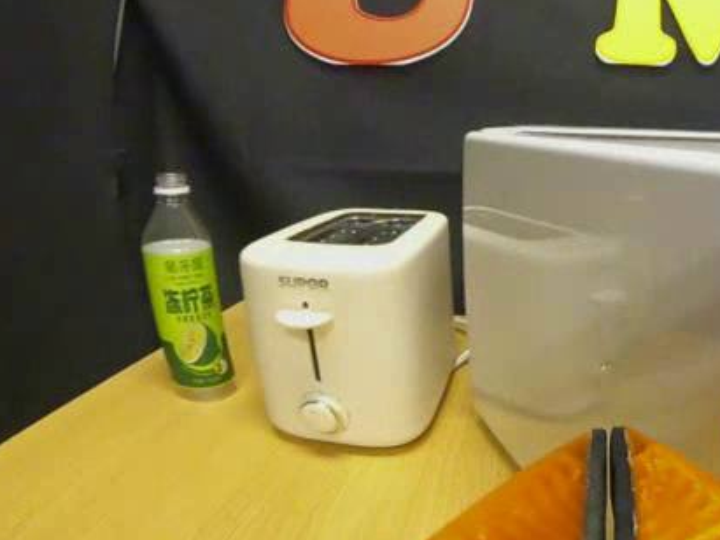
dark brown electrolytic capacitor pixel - no dark brown electrolytic capacitor in view
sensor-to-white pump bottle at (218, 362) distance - not in this picture
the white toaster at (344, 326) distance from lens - 0.36 meters
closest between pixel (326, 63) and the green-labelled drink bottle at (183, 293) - the green-labelled drink bottle at (183, 293)
